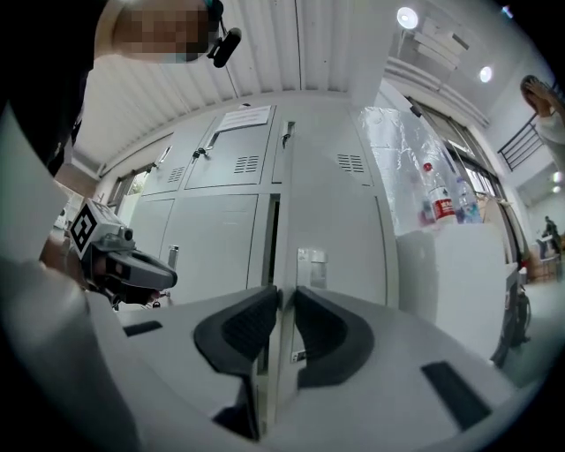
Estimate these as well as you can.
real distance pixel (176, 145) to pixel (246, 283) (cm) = 69.1
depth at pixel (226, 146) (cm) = 40.2
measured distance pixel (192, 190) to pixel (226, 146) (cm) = 18.6
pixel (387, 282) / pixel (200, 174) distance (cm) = 57.9
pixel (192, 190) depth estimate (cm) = 35.7
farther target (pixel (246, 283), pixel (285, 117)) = pixel (285, 117)
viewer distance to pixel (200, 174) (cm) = 37.4
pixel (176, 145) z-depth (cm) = 47.0
